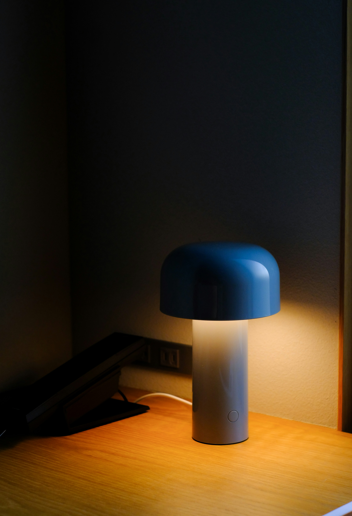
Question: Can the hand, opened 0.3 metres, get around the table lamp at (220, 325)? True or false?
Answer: True.

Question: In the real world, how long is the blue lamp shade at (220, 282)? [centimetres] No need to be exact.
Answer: 12

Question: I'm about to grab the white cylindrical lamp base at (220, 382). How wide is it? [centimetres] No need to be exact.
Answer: 6

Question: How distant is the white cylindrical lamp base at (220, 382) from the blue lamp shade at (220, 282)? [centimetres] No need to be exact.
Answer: 12

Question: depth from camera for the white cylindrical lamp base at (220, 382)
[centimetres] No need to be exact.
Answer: 75

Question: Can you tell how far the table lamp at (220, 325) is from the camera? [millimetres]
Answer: 744

